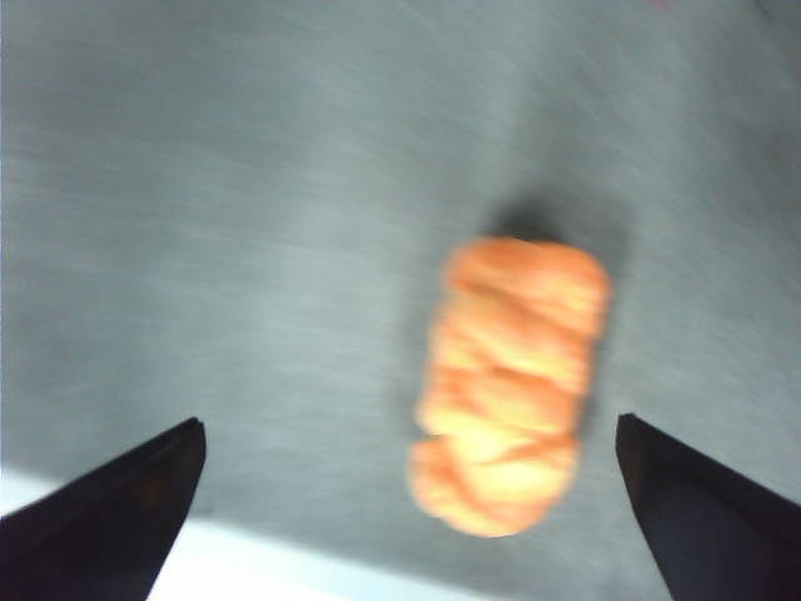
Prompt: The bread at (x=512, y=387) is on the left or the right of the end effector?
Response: Pretty sure it's right.

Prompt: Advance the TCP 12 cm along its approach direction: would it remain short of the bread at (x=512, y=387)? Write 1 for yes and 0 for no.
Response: 0

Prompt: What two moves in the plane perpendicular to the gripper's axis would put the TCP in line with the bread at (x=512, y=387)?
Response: The gripper should go 3.6 cm to the right and 3.1 cm down.

